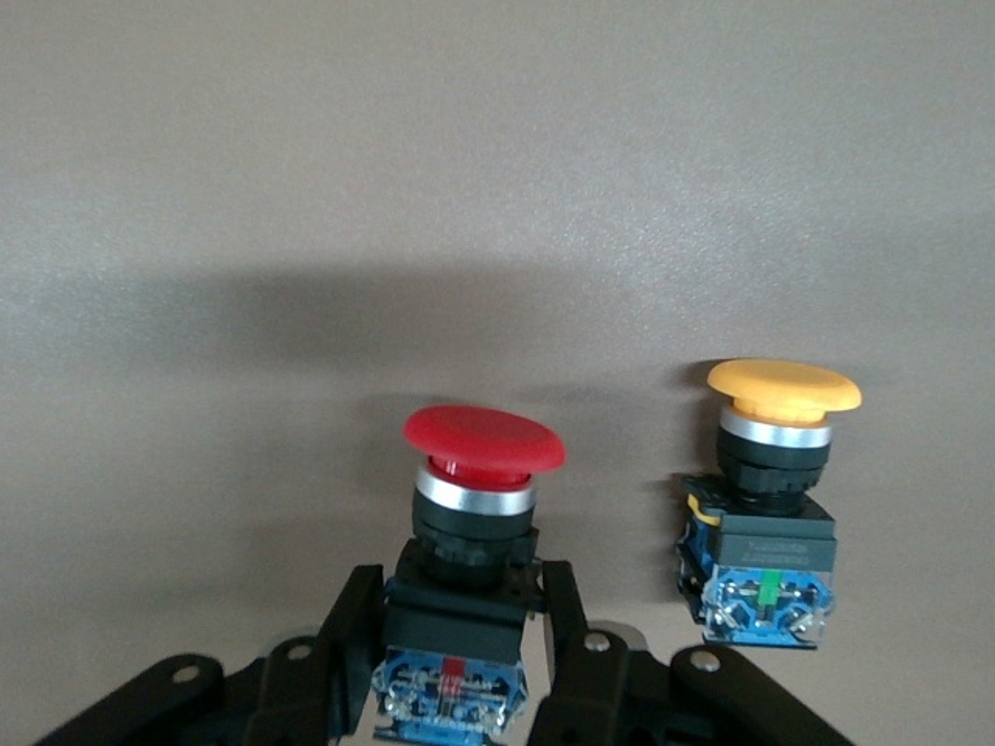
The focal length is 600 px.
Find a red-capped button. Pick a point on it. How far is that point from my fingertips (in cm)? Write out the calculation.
Where the fingertips would meet: pixel (461, 594), depth ≈ 16.4 cm
Red-capped button: pixel (478, 446), depth ≈ 13.8 cm
Ahead = object depth - fingertip depth = 13.8 - 16.4 = -2.6 cm
Right of the fingertips ≈ 0.6 cm
Down from the fingertips ≈ -4.3 cm
Total distance = √(ahead² + right² + down²) = √((-2.6)² + 0.6² + (-4.3)²) = 5.1 cm
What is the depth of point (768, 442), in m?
0.159
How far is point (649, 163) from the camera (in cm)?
17.3
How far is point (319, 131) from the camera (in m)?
0.172
